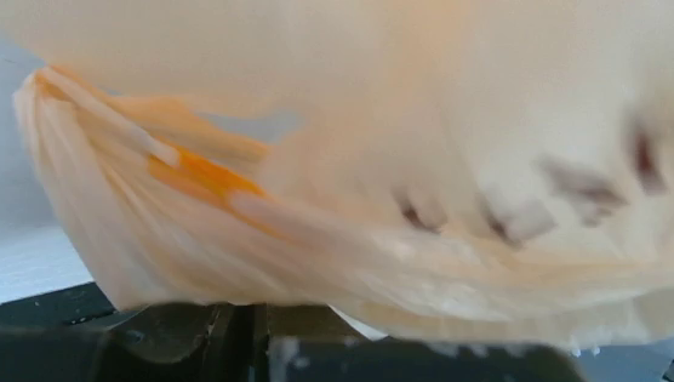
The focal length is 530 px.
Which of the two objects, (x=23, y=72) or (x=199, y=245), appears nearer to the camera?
(x=199, y=245)

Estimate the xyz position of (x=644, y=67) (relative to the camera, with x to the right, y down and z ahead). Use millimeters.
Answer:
(121, -49, 222)

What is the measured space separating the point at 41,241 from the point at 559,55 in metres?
0.20

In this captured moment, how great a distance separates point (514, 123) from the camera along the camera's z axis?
8.09 inches

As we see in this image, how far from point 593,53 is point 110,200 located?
18.5 centimetres

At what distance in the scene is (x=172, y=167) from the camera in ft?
0.45

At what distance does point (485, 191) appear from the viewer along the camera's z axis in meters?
0.20

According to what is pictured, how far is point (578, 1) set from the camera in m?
0.21

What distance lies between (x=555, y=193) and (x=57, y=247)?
19.0cm

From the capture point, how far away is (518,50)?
0.20 metres

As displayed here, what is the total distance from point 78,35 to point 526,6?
159 millimetres

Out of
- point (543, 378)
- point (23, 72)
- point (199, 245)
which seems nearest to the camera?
point (543, 378)

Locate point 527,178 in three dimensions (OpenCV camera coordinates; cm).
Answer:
(7.2, -0.5, 20.9)

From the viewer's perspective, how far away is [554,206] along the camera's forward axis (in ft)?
0.70

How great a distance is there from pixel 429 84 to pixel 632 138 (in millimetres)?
92

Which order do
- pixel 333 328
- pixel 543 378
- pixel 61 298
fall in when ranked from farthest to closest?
pixel 61 298 → pixel 333 328 → pixel 543 378

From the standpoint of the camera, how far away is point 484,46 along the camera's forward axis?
0.655ft

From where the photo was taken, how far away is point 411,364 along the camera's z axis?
3.3 centimetres

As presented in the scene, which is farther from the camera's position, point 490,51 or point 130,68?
point 490,51

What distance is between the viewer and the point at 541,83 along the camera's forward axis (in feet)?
0.68

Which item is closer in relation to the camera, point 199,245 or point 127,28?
point 199,245

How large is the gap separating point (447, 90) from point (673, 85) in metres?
0.10

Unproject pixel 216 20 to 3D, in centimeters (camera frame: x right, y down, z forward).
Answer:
(-4.1, -5.8, 17.2)
